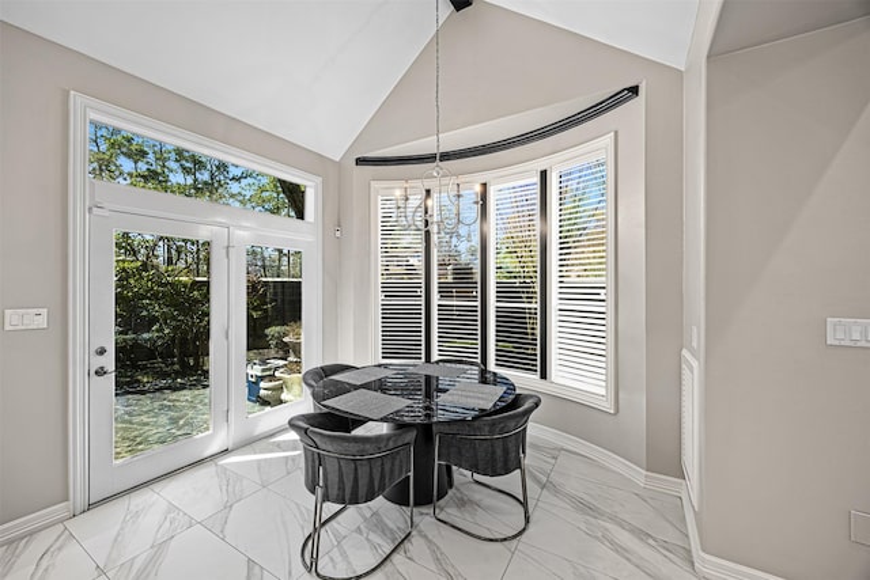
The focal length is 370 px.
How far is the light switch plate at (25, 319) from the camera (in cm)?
218.8
